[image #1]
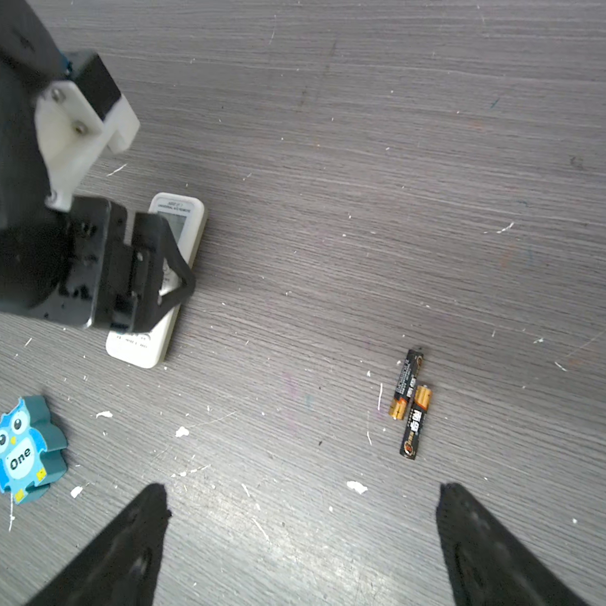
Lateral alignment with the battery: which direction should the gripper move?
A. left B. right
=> B
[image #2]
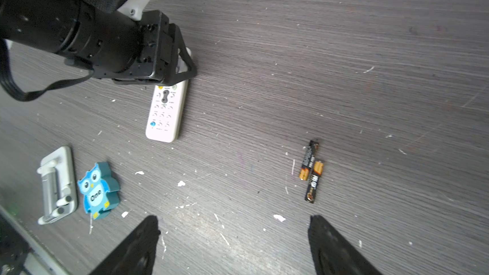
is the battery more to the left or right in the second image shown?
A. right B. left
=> A
